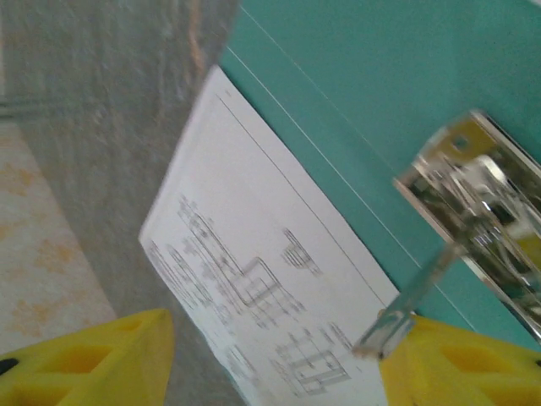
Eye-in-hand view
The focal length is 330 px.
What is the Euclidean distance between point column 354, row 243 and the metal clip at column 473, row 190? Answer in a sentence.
Between point column 354, row 243 and the metal clip at column 473, row 190, the distance is 57 millimetres.

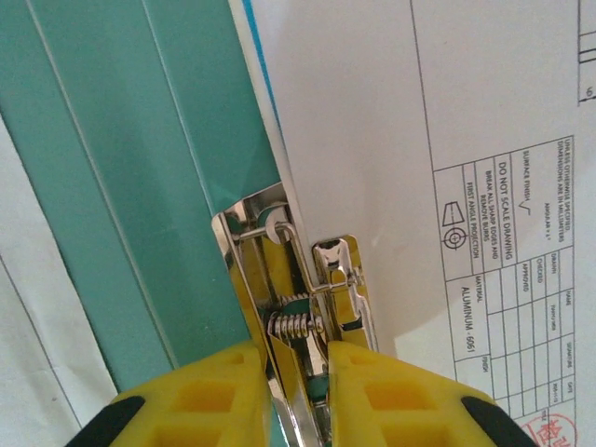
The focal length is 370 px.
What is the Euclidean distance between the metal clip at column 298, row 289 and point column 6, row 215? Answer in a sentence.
Between the metal clip at column 298, row 289 and point column 6, row 215, the distance is 67 millimetres.

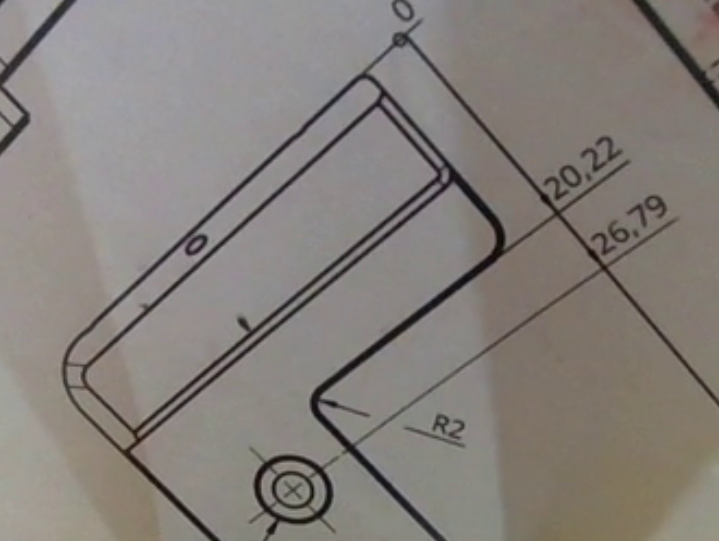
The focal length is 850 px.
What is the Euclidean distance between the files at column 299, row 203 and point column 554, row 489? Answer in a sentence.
Between the files at column 299, row 203 and point column 554, row 489, the distance is 38 millimetres.

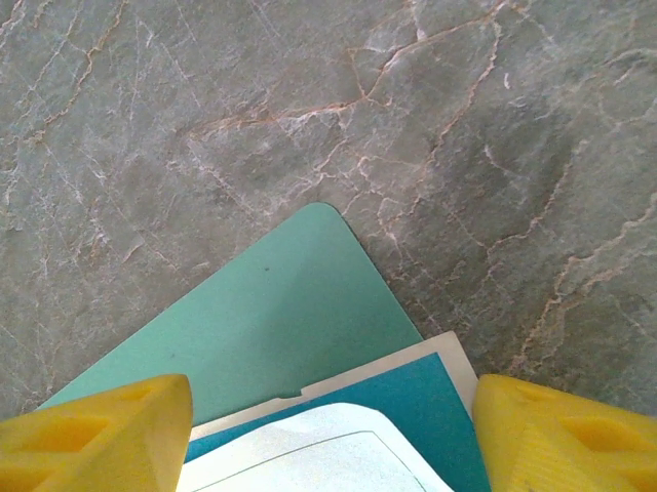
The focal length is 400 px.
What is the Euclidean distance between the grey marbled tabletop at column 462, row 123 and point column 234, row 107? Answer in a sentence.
Between the grey marbled tabletop at column 462, row 123 and point column 234, row 107, the distance is 56 millimetres.

